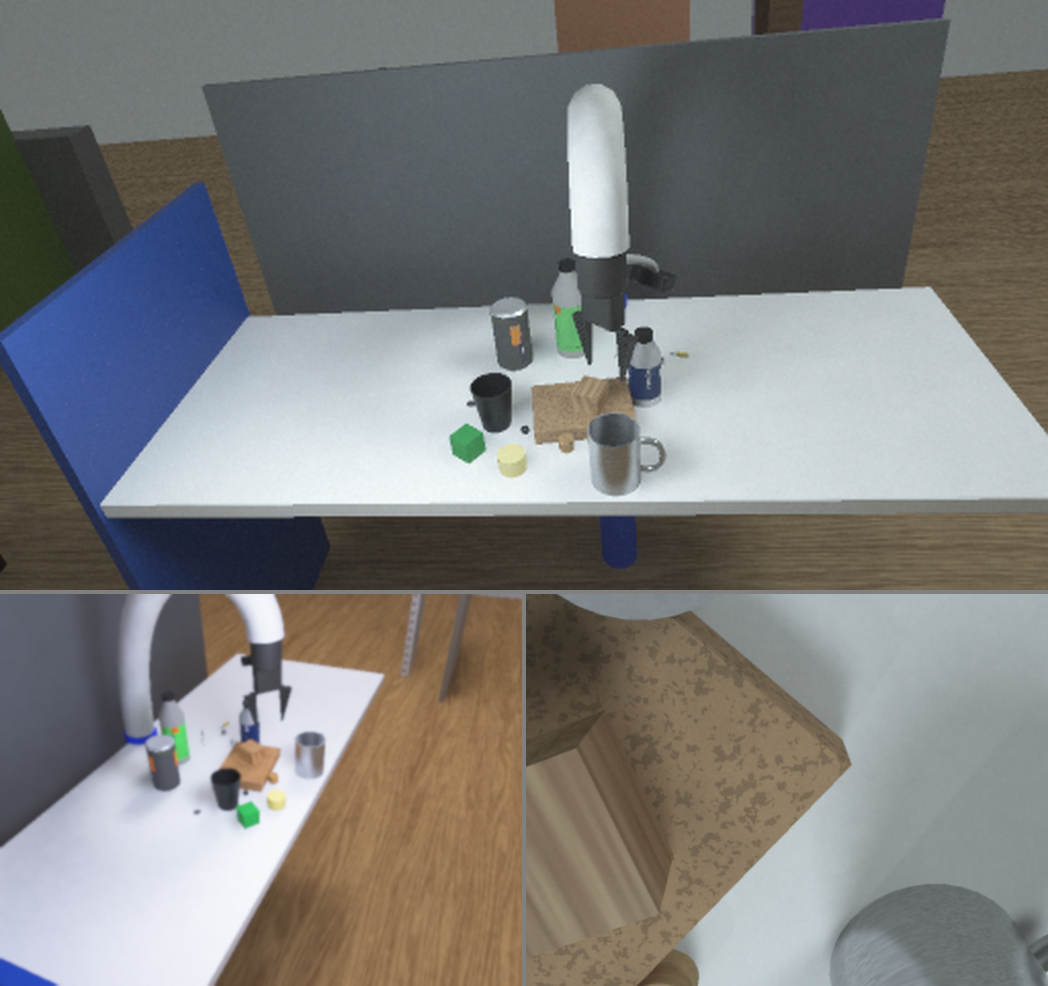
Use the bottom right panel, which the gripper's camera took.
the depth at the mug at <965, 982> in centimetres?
20.7
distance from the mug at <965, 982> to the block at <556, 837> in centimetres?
12.2
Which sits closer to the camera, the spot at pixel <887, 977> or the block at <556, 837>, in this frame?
block at <556, 837>
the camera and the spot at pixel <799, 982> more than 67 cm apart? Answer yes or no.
No.
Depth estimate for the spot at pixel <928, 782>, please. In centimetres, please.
24.4
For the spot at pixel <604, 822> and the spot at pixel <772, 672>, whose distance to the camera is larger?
spot at pixel <772, 672>
